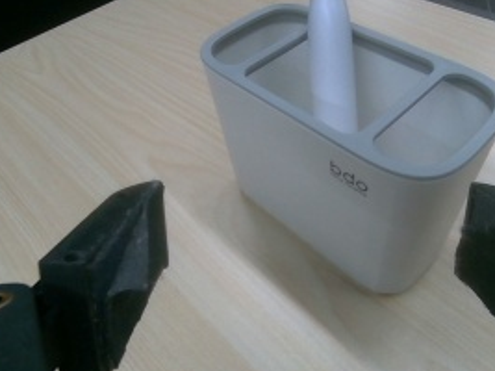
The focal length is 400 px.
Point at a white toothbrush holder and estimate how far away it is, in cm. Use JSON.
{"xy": [351, 171], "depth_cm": 16.7}
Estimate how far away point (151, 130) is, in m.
0.350
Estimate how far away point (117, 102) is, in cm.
37.9
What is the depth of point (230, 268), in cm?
25.7
